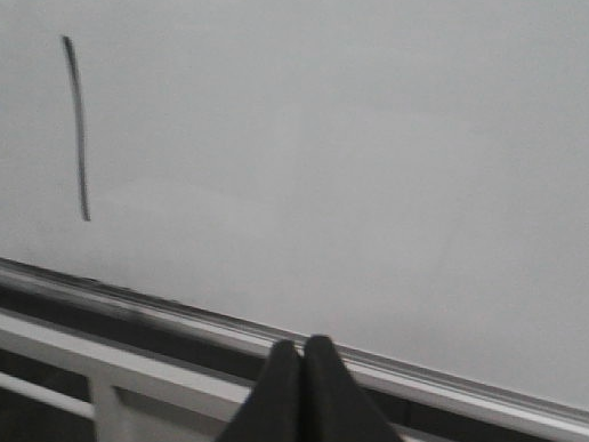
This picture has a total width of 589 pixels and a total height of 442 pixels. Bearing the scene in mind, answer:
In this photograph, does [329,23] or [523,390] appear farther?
[523,390]

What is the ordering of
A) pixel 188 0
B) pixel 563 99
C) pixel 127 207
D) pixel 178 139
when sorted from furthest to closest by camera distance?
pixel 127 207, pixel 178 139, pixel 188 0, pixel 563 99

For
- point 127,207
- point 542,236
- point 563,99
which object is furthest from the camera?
point 127,207

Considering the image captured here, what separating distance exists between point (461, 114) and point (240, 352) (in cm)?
18.1

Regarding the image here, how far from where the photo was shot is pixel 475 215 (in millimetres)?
239

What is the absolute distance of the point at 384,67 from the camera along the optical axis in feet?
0.760

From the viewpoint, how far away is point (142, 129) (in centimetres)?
29.4

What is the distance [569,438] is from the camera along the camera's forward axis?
25.4 cm

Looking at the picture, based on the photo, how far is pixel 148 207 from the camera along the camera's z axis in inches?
12.24

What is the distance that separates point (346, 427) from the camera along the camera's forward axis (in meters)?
0.079

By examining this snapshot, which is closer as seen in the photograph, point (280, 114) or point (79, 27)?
point (280, 114)

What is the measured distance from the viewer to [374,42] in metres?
0.229

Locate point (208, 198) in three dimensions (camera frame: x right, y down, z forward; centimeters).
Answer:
(-4.5, -1.2, 29.2)

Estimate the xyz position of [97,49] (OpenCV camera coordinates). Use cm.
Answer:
(-9.9, -8.6, 28.7)

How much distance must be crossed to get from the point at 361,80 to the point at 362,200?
0.177ft

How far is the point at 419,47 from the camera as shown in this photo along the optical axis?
22.3cm

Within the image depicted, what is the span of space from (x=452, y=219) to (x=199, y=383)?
0.625ft

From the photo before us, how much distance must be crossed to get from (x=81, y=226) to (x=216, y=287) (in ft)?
0.307

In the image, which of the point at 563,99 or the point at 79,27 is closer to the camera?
the point at 563,99

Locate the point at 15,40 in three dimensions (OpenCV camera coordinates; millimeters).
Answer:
(-150, -97, 308)

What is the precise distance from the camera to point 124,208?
318 millimetres

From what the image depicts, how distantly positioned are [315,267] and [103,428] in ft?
0.728

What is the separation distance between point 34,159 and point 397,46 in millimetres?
224
